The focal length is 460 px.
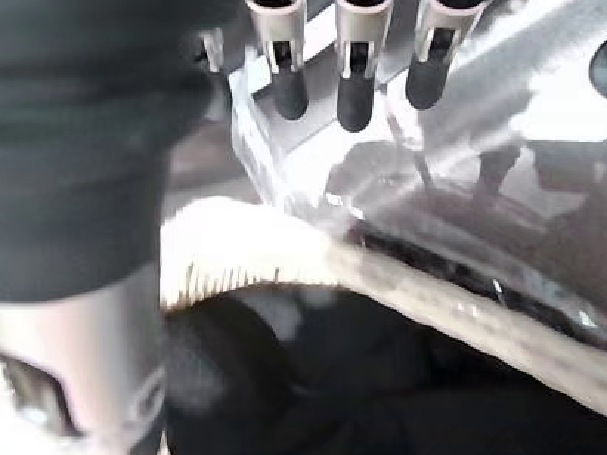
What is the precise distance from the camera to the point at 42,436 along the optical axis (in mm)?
75

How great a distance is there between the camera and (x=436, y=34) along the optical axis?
0.14 m

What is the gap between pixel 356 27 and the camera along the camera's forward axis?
0.474ft

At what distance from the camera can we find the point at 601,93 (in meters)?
0.50

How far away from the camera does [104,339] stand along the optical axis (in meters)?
0.07

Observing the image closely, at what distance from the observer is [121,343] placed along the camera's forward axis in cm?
7.1

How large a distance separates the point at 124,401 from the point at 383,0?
0.12 m

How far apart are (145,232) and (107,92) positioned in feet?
0.07

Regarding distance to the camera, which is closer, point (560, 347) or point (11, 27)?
point (11, 27)

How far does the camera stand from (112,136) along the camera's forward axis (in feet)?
0.17

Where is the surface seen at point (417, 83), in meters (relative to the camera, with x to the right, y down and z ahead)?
(0.040, -0.051, 0.166)

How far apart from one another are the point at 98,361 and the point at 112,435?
0.02 metres

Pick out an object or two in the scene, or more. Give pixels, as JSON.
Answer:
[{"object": "black garment", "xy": [437, 443]}]

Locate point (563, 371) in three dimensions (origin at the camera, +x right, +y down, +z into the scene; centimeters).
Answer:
(8.6, 4.8, 15.6)

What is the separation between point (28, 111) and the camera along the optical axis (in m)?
0.05

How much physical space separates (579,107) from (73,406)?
0.58 m

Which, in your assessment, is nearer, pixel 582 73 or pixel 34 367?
pixel 34 367
